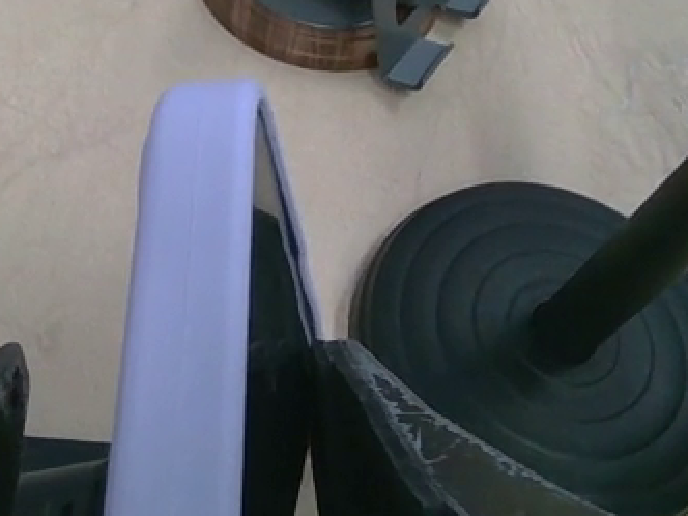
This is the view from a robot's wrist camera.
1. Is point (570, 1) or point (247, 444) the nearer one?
point (247, 444)
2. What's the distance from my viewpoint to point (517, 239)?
27.7cm
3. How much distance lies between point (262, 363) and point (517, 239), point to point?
18.9cm
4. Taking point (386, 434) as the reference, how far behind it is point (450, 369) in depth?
14.5cm
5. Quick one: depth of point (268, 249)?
10.0cm
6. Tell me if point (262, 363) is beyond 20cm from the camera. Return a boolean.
false
